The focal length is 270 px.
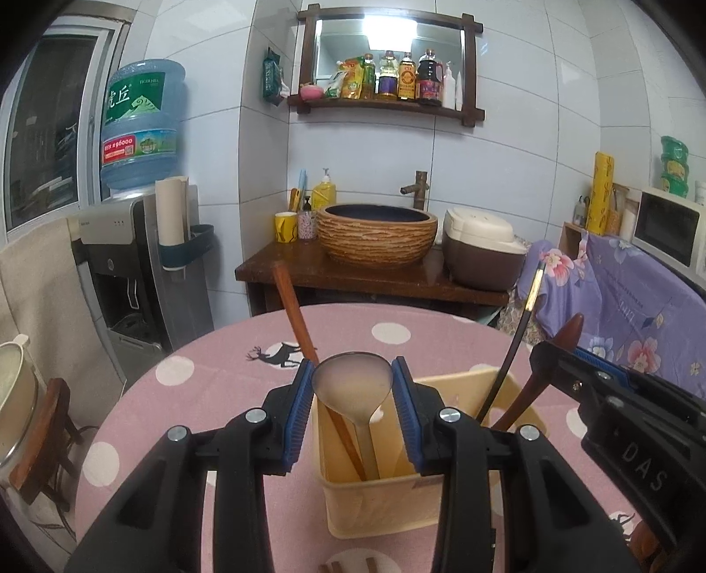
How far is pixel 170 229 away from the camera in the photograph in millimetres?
537

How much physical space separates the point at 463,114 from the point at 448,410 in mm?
1081

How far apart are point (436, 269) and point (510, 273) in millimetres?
230

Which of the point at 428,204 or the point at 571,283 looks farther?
the point at 428,204

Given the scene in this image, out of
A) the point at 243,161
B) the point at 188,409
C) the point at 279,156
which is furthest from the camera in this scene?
the point at 279,156

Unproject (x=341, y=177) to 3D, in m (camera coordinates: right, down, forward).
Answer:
(-0.049, -0.480, 1.028)

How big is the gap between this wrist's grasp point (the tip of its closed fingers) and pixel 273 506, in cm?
20.1

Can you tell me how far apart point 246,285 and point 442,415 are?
851mm

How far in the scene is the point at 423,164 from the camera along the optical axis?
0.97m

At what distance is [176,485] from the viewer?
0.04m

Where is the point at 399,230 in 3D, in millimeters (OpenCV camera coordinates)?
(118, -170, 681)

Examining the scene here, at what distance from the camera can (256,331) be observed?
0.47 m

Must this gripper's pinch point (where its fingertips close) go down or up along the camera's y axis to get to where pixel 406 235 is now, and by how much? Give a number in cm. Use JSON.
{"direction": "up", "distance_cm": 19.4}

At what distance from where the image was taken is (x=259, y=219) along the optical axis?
863 millimetres

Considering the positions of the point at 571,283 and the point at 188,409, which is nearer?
the point at 188,409

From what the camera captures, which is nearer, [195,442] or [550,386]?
[195,442]

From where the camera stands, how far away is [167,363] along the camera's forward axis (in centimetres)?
35.8

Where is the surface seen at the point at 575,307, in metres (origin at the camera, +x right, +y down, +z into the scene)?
(0.656, 0.035, 0.600)

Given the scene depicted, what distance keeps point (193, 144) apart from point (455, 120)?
37.88 inches

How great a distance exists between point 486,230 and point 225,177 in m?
0.73

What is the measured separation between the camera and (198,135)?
0.62 meters

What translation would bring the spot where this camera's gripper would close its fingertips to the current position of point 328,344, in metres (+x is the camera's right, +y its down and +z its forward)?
(-0.042, 0.046, 0.320)

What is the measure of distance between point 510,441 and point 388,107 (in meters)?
1.10

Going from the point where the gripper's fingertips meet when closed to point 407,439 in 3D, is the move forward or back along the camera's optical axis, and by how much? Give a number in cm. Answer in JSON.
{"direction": "back", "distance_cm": 4.9}

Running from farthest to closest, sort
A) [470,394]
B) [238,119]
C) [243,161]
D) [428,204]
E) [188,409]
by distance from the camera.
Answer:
1. [428,204]
2. [243,161]
3. [238,119]
4. [188,409]
5. [470,394]

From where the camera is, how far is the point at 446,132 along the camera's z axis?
89.2 cm

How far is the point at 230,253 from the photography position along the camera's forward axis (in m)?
0.79
